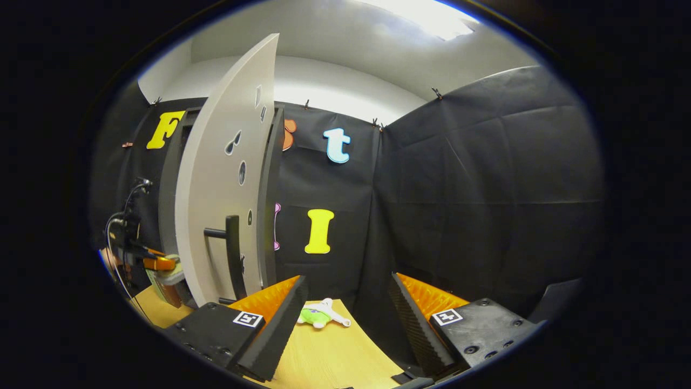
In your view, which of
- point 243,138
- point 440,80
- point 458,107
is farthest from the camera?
point 440,80

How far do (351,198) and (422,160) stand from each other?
53.6 centimetres

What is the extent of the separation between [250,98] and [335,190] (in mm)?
909

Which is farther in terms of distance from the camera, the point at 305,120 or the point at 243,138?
the point at 305,120

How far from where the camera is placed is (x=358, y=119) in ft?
3.972

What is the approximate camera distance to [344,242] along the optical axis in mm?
1111

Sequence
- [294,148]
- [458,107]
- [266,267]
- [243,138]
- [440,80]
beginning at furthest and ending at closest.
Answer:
[440,80], [294,148], [458,107], [266,267], [243,138]

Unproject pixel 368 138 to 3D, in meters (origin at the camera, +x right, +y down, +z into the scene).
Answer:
(0.167, -0.516, 1.235)

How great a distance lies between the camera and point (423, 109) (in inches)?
31.34

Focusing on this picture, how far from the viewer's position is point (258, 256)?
0.395 m

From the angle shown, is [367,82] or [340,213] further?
[367,82]

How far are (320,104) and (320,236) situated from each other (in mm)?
1055

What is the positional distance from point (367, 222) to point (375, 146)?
0.653 metres

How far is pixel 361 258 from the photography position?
46.23 inches

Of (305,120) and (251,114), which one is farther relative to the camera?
(305,120)

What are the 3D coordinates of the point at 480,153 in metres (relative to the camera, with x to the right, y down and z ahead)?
(0.516, -0.198, 0.497)

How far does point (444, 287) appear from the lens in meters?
0.545

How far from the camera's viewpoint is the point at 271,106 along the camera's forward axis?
36.3 cm

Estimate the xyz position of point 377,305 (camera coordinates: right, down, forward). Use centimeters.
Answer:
(20.7, 80.6, 93.4)

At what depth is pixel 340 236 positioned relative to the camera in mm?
1099

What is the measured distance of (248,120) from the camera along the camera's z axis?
0.703ft

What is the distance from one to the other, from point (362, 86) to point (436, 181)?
4.355ft

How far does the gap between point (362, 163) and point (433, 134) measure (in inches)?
22.40
